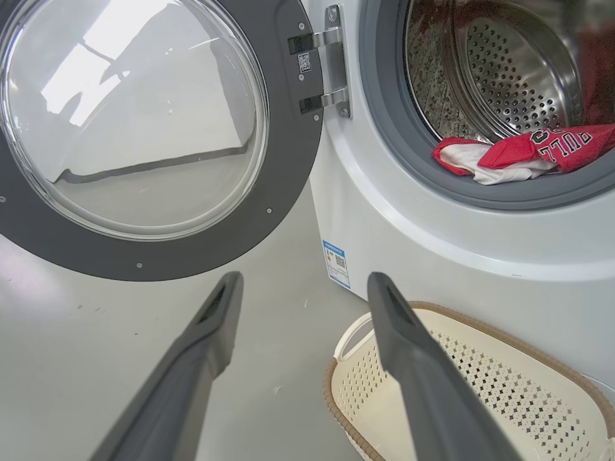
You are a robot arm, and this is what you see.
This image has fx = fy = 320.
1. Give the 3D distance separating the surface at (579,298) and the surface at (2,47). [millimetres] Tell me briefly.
The surface at (579,298) and the surface at (2,47) are 595 millimetres apart.
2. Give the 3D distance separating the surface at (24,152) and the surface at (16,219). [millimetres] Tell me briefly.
The surface at (24,152) and the surface at (16,219) are 70 millimetres apart.
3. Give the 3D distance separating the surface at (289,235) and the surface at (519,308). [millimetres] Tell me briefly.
The surface at (289,235) and the surface at (519,308) are 623 millimetres apart.
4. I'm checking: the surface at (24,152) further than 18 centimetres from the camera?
Yes
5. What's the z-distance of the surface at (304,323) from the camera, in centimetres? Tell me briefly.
From the lens, the surface at (304,323) is about 64.5 centimetres away.
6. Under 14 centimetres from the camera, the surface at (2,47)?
No
